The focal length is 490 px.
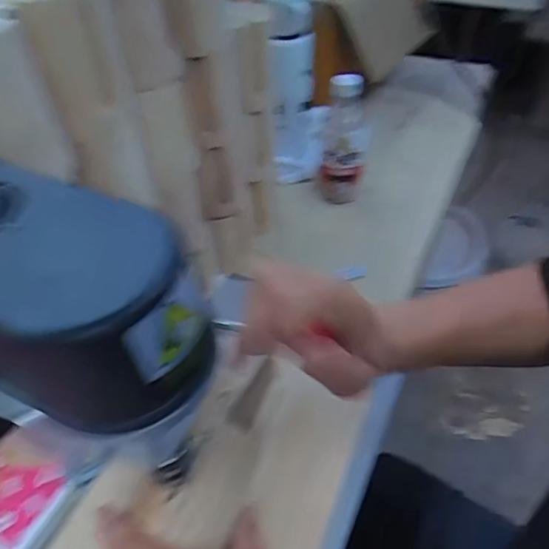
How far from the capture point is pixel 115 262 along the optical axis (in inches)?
7.44

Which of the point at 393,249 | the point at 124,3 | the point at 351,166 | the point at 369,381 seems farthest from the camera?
the point at 393,249

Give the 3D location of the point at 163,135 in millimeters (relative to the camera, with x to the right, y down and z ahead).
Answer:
(-110, -138, 483)

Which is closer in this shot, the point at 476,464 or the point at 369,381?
the point at 369,381

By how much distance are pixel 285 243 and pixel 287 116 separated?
0.232 m

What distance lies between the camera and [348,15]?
2.795ft

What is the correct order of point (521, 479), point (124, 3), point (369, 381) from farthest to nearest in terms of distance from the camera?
1. point (521, 479)
2. point (124, 3)
3. point (369, 381)

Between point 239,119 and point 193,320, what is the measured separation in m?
0.444

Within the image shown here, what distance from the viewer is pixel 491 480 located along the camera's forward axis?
3.805 ft

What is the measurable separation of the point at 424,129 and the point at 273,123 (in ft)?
0.905

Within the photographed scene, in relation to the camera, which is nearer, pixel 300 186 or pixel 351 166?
pixel 351 166

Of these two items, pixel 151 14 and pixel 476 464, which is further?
pixel 476 464

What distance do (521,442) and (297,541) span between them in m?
1.011

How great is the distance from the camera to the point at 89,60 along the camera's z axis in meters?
0.341

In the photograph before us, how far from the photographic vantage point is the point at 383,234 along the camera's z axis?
778mm

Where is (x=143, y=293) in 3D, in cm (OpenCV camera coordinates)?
(-4.9, 0.7, 18.1)

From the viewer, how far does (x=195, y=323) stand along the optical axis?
205 mm

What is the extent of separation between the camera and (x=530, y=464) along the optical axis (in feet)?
3.860

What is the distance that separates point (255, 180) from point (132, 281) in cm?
48.4

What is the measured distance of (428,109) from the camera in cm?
89.1

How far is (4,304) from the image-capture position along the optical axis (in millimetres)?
181

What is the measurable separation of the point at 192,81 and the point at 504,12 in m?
1.354

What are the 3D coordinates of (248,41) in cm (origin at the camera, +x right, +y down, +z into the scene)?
(-2.6, -23.9, 49.9)
